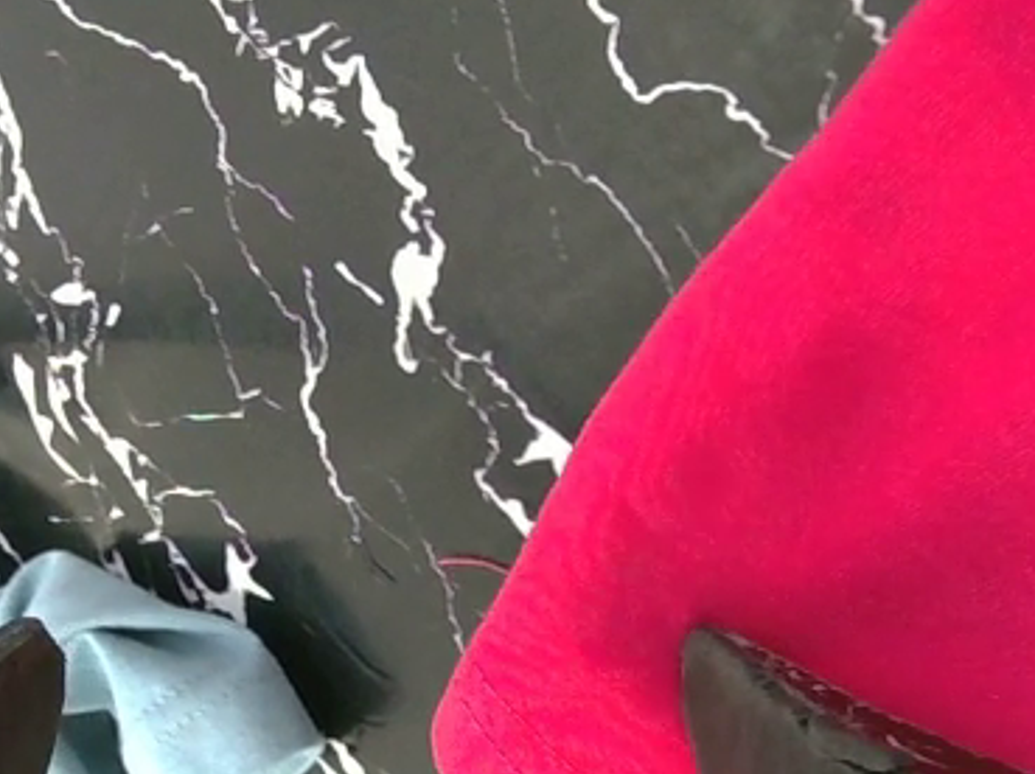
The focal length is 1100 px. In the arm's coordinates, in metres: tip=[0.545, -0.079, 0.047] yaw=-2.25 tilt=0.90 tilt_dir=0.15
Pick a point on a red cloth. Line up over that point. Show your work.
Red cloth: pixel (938, 444)
Spot straight below the gripper: (466, 608)
Offset right in the picture ≈ 0.059 m
Offset up in the picture ≈ 0.036 m
Picture right, in the arm's axes = (cos(yaw), sin(yaw)) = (cos(-2.25), sin(-2.25)) = (-0.628, -0.778)
Picture up, in the arm's axes = (-sin(yaw), cos(yaw)) = (0.778, -0.628)
Move = offset right * picture right + offset up * picture up = 0.059 * (-0.628, -0.778) + 0.036 * (0.778, -0.628) = (-0.009, -0.069) m
Goal = tip + move = (0.545, -0.079) + (-0.009, -0.069) = (0.536, -0.148) m
Length of the move = sqrt((-0.009)^2 + (-0.069)^2) = 0.070 m
Already lined up (within 0.02 m)? 0.070 >= 0.02, so no
